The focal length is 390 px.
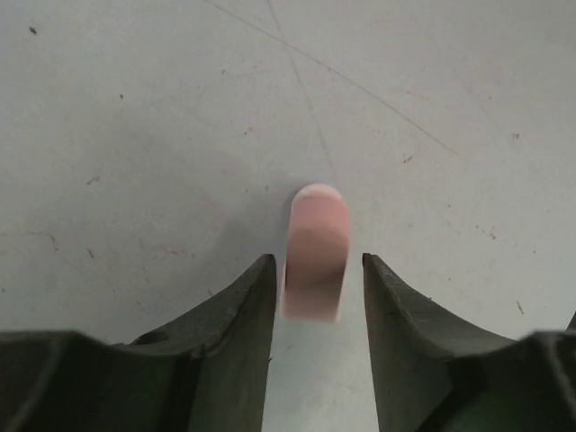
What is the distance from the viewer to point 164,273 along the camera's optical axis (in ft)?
0.65

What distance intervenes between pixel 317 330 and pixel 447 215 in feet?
0.29

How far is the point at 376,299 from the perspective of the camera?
0.357 ft

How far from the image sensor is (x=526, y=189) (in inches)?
7.75

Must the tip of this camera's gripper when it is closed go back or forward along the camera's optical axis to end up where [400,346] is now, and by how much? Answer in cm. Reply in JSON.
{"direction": "back", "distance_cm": 7.5}

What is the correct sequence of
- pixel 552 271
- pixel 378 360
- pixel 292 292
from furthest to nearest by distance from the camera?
pixel 552 271 > pixel 292 292 > pixel 378 360

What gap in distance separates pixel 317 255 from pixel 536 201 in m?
0.14

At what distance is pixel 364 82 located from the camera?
8.38 inches

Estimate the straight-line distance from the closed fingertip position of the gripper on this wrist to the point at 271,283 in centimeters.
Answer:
2.6

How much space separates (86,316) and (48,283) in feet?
0.08

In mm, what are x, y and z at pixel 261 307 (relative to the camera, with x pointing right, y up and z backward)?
(-7, -26, -110)

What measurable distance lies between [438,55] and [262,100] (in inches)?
4.11

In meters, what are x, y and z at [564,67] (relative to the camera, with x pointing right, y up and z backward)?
(0.162, 0.087, -0.210)

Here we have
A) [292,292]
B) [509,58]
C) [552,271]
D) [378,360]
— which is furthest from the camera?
[509,58]

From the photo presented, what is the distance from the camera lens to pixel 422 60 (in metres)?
0.21

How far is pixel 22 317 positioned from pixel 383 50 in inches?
9.12

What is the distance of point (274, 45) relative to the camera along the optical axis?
220mm

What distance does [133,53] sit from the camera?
0.22 meters

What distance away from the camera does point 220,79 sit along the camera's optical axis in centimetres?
21.6

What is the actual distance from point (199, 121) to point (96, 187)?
62 millimetres

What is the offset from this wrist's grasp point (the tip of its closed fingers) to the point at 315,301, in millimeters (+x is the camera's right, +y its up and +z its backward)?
(-1, -15, -3)

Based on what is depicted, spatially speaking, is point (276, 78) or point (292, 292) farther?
point (276, 78)

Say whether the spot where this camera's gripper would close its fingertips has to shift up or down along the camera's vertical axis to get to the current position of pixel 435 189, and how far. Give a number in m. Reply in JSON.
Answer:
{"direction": "up", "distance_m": 0.032}

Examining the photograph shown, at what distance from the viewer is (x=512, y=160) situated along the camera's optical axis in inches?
7.89

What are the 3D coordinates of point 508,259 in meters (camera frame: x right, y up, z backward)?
(0.114, -0.023, -0.190)

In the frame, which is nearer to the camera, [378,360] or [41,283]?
[378,360]

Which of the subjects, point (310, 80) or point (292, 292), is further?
point (310, 80)
